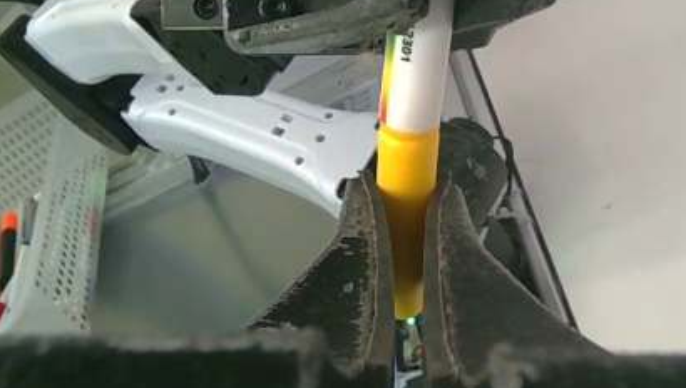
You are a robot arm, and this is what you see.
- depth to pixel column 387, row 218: 12 centimeters
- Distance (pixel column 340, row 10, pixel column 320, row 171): 31 centimeters
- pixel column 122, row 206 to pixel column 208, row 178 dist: 11 centimeters
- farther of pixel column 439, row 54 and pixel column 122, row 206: pixel column 122, row 206
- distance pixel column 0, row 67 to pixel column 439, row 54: 81 centimeters
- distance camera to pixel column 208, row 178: 76 centimeters
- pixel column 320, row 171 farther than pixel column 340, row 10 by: 31 centimeters
